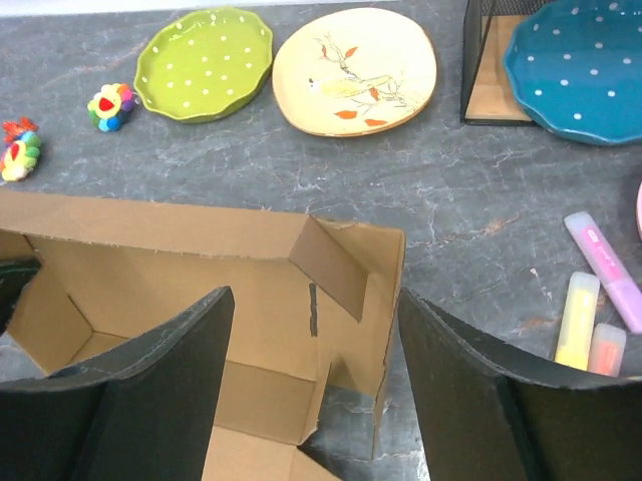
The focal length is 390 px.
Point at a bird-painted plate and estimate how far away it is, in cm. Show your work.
Location: (355, 74)
Edges: (275, 92), (434, 53)
Size in pixels = sqrt((434 - 275)**2 + (92 - 53)**2) = 164 px
Actual size ~ 19.2 cm
Distance from the camera = focal length * actual size / size in pixels = 390 * 19.2 / 164 = 45.7 cm
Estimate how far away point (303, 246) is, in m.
0.236
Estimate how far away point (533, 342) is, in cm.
34.9
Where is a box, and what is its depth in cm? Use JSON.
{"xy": [291, 280], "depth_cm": 30.0}
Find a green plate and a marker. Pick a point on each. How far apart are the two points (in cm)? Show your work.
Green plate: at (206, 64), depth ~ 53.2 cm
Marker: at (620, 288), depth ~ 33.9 cm
Offset in the image plane ~ 50.4 cm
Depth offset = 53.2 - 33.9 = 19.3 cm
Distance = sqrt(offset in the image plane**2 + depth offset**2) = sqrt(50.4**2 + 19.3**2) = 54.0 cm
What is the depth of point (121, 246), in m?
0.236
